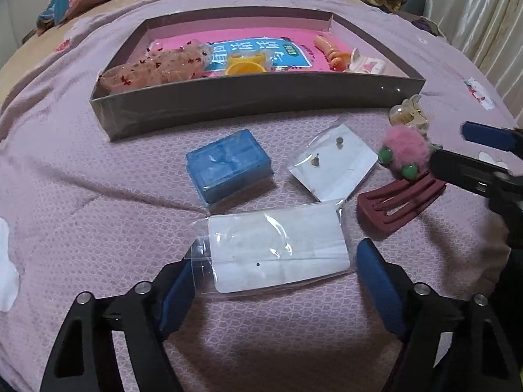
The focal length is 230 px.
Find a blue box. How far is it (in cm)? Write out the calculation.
Location: (228, 165)
Opposite edges: (193, 182), (262, 148)
Apparent size = √((262 − 193)² + (182 − 148)²) = 77 px
True size ≈ 4.2 cm
Distance = focal length × true size ÷ apparent size = 230 × 4.2 ÷ 77 = 12.5 cm
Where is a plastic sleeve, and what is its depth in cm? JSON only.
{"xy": [278, 249], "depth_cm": 10.5}
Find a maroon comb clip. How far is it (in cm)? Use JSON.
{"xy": [400, 204], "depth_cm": 14.5}
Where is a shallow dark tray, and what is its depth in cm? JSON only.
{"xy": [244, 100], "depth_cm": 15.4}
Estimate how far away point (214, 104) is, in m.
0.149
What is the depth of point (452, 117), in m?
0.229
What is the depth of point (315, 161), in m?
0.141
